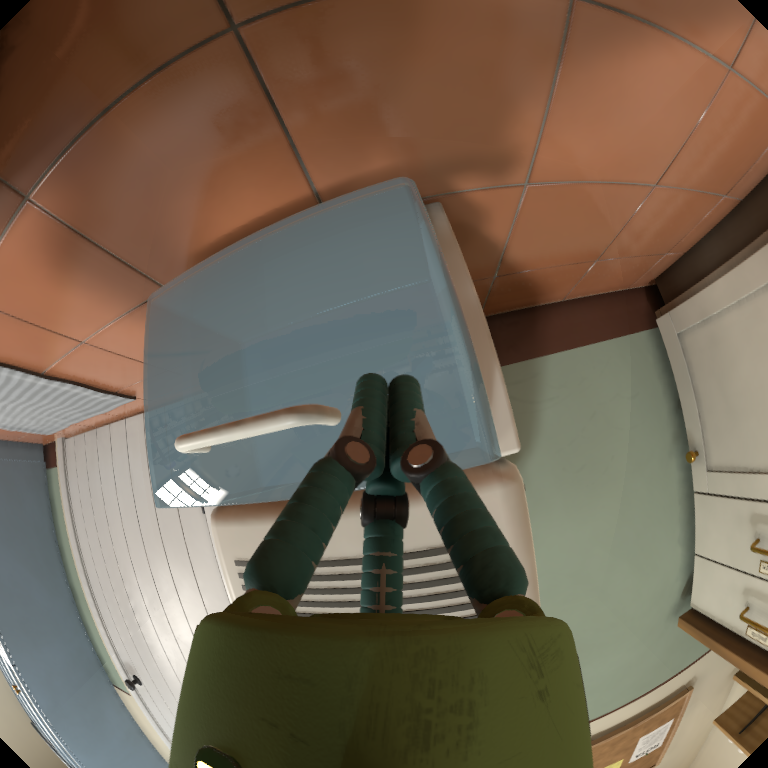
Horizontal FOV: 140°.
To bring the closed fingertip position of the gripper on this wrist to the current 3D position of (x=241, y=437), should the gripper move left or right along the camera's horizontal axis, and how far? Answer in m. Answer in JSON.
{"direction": "left", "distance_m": 0.075}

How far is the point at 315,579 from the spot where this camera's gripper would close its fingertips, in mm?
203

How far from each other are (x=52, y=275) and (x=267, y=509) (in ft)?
1.105

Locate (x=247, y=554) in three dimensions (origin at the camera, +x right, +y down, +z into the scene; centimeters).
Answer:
(-13.3, 16.6, 25.5)

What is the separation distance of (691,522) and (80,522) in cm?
189.3

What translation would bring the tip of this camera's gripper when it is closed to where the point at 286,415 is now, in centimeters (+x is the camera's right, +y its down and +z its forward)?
(-4.7, 0.5, 1.3)

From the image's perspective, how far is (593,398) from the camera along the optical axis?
55.0 centimetres

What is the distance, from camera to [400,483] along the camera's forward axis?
0.337 ft

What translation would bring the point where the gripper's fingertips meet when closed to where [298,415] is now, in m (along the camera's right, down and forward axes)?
(-0.041, 0.005, 0.013)

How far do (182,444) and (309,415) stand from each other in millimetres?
86

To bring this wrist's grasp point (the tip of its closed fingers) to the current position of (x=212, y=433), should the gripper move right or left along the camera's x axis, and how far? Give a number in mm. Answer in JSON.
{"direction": "left", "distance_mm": 94}

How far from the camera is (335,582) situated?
23.2 cm

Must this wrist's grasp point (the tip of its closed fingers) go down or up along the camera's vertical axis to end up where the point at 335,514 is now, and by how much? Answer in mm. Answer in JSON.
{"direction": "down", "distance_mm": 22}

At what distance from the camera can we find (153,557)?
62.5 centimetres

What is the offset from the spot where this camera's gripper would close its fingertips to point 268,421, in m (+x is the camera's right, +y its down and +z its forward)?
(-0.057, 0.008, 0.014)

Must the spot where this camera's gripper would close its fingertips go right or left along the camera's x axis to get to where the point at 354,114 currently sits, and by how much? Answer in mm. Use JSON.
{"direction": "left", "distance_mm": 22}

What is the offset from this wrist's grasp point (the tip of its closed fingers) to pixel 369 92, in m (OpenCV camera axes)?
(-0.011, -0.201, 0.014)

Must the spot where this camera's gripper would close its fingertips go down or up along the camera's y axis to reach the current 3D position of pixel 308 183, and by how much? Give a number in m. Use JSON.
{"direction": "up", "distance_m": 0.174}

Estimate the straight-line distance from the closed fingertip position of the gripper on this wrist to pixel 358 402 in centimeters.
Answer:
1.8

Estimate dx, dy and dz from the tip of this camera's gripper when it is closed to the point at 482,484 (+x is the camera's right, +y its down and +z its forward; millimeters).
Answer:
(73, 66, 93)
